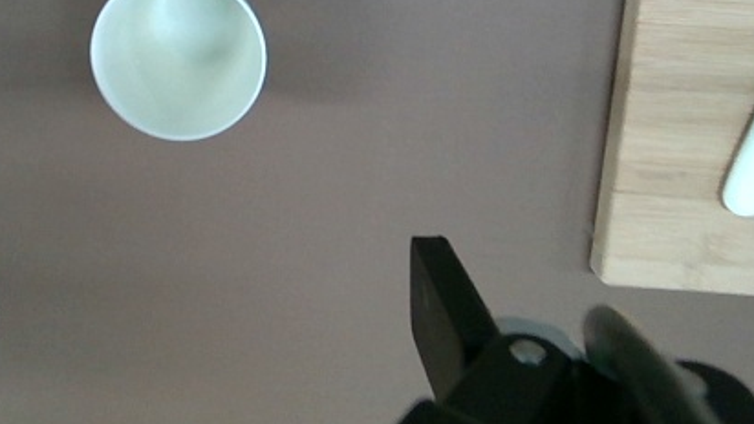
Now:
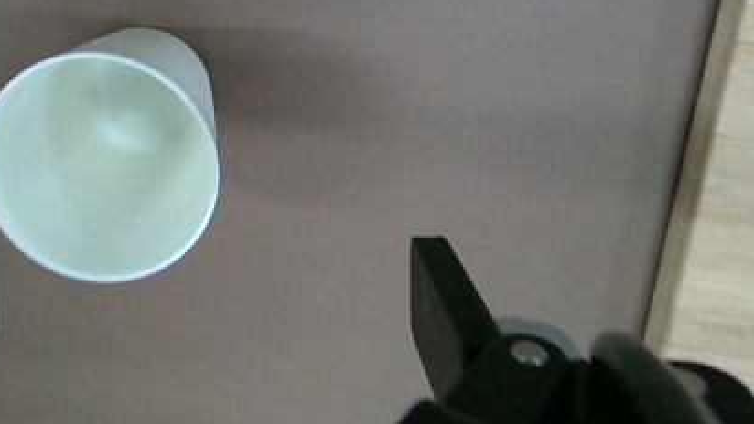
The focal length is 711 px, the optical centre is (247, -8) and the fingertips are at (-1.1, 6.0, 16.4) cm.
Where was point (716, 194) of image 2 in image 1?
[642, 69]
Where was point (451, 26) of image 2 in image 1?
out of view
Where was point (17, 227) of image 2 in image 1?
[120, 108]
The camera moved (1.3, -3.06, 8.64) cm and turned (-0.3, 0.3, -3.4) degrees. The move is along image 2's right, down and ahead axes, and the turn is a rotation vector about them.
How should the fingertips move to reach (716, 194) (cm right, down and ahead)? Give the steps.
Match in image 1: (642, 69)
Lens distortion: small
Corrected for the turn = (642, 69) rotated by (0.3, -0.3, 3.4) degrees = (632, 88)
Shift in y = 88 − 194 = -106 px
Pixels from centre = 88 − (-8) = 96 px
Depth = (focal length × move down − pixels from centre × move ahead) / shift = (711 × (-3.06) − 96 × 8.64) / (-106) = (-2175.66 − 829.44) / (-106) = -3005.1 / (-106) = 28.3 cm
Right of the camera ≈ 18.9 cm
Down from the camera ≈ 8.2 cm
Offset = (right, down, depth) − fingertips = (18.9, 8.2, 28.3) − (-1.1, 6.0, 16.4) = (20.0, 2.2, 11.9) cm
Between the fingers? no
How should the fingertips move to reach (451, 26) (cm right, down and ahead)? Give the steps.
Match in image 1: out of view, so can't triangulate
Estimated depth ≈ 28.8 cm
Right of the camera = (x − centre x) × depth / focal length = (451 − 247) × 28.8 / 711 = 8.3 cm
Down from the camera = (y − centre y) × depth / focal length = (26 − (-8)) × 28.8 / 711 = 1.4 cm
Offset = (right, down, depth) − fingertips = (8.3, 1.4, 28.8) − (-1.1, 6.0, 16.4) = (9.4, -4.6, 12.4) cm
Between the fingers? no
